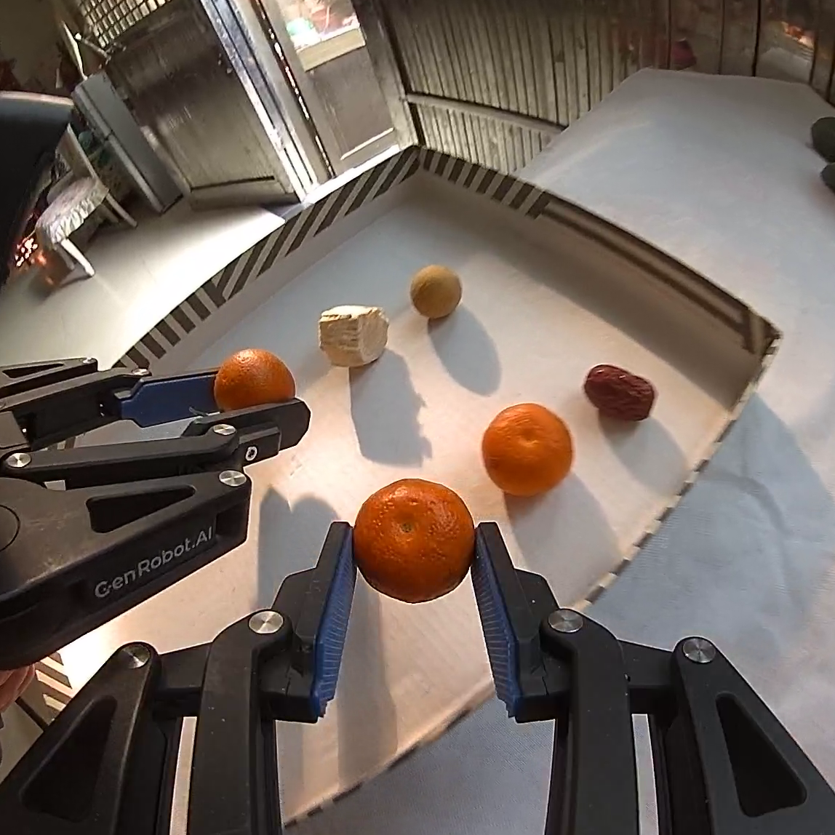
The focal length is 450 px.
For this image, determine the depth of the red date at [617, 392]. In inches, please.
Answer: Approximately 5.9 in
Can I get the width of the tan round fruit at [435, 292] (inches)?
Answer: Approximately 0.9 in
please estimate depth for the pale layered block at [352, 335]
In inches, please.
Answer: Approximately 7.2 in
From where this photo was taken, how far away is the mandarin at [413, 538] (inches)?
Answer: Approximately 4.3 in
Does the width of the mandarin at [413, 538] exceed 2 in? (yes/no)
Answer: No
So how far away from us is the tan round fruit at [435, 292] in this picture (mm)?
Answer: Approximately 191 mm
